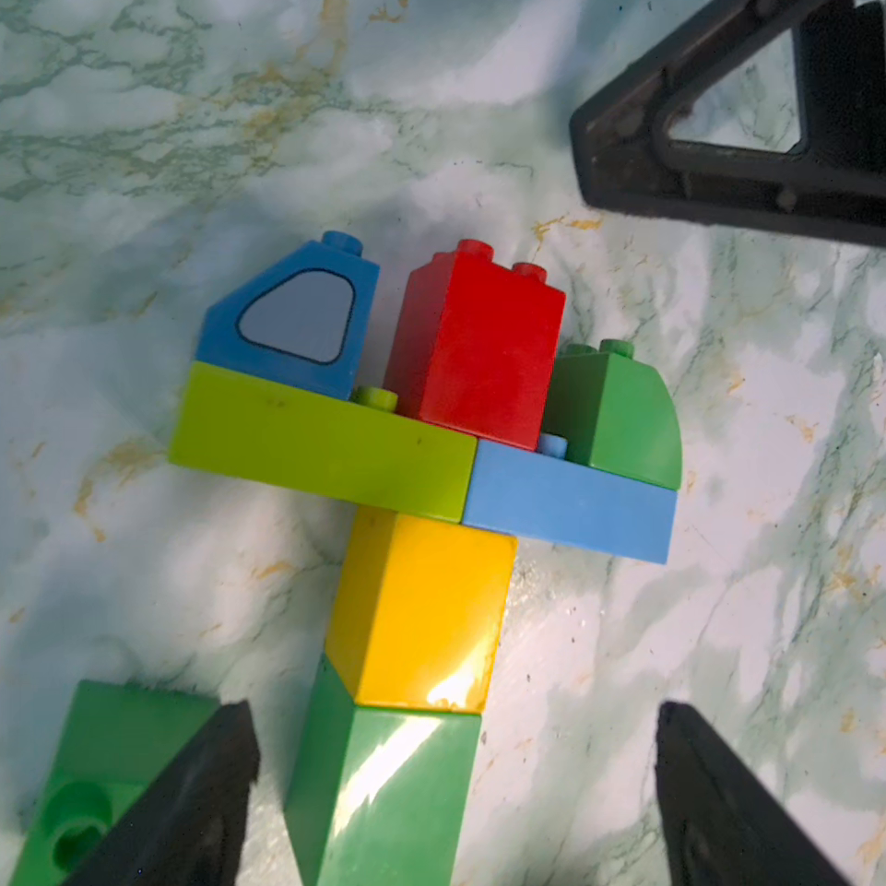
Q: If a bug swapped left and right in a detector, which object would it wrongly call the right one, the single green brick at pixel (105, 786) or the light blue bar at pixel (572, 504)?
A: The single green brick
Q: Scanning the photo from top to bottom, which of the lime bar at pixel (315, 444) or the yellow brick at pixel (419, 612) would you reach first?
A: The lime bar
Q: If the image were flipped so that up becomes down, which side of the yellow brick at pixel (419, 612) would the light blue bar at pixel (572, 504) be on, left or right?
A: Right
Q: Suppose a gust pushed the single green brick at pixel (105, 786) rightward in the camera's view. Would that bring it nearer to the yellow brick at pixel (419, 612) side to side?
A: Yes
